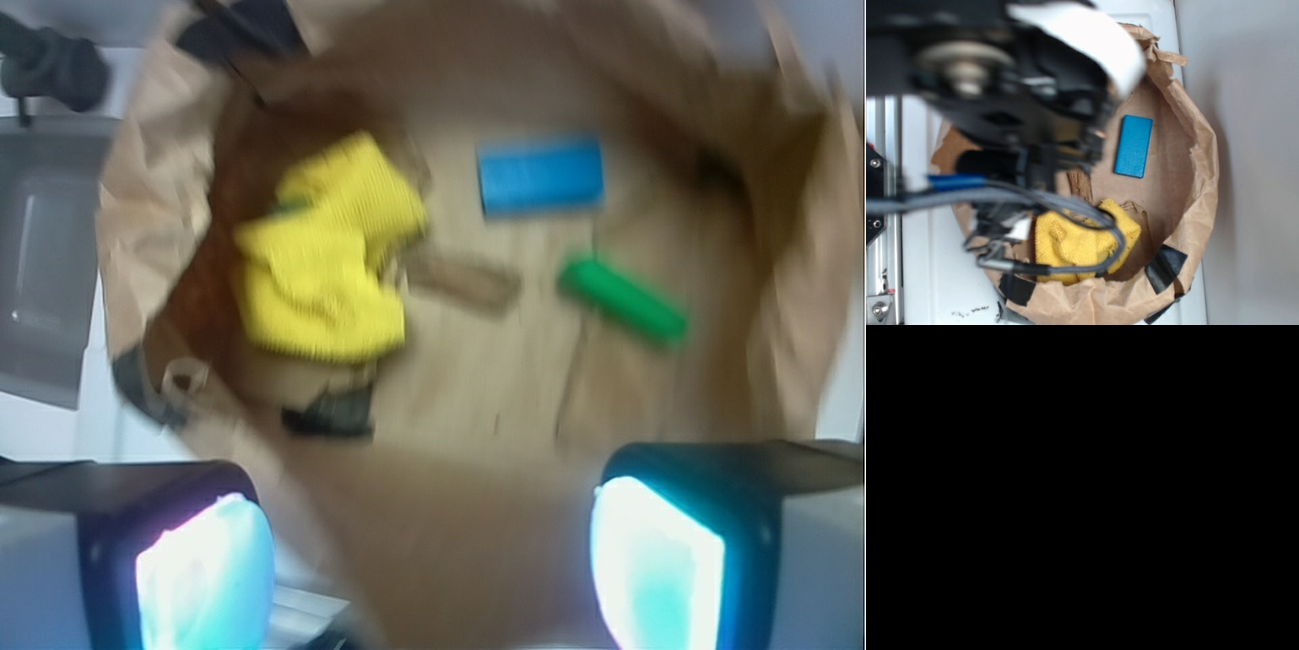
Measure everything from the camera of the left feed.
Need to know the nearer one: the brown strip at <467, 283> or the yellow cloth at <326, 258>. It looks like the yellow cloth is nearer.
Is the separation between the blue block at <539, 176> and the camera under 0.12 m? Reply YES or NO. NO
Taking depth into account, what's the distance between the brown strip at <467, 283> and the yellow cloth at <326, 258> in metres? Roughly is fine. The distance is about 0.08 m.
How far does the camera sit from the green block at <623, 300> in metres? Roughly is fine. Approximately 0.20 m.
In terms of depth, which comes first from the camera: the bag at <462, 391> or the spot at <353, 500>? The spot at <353, 500>, by the look of it.
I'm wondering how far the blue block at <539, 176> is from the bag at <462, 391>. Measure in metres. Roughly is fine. Just about 0.12 m.
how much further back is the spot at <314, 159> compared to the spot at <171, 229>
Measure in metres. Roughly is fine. My estimate is 0.10 m.
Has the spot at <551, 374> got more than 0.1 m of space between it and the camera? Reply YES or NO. YES
